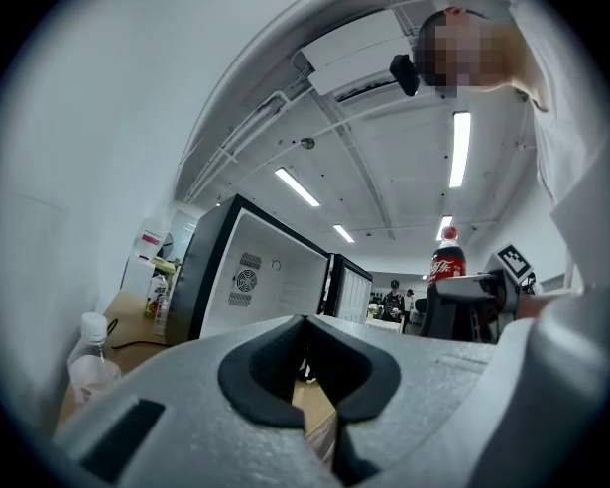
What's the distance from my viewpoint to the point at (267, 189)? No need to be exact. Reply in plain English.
Seen from the camera, the point at (267, 189) lies at a depth of 4.30 m.
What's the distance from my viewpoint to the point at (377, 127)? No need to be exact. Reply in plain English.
Seen from the camera, the point at (377, 127) lies at a depth of 1.83 m.
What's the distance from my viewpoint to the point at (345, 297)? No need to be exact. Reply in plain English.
Seen from the camera, the point at (345, 297) lies at a depth of 0.59 m.
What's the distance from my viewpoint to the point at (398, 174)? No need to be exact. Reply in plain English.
Seen from the camera, the point at (398, 174) lies at a depth of 2.56 m.
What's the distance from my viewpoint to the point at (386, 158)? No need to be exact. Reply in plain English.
Seen from the camera, the point at (386, 158) lies at a depth of 2.31 m.
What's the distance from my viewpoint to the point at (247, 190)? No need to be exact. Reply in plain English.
Seen from the camera, the point at (247, 190) lies at a depth of 4.52 m.
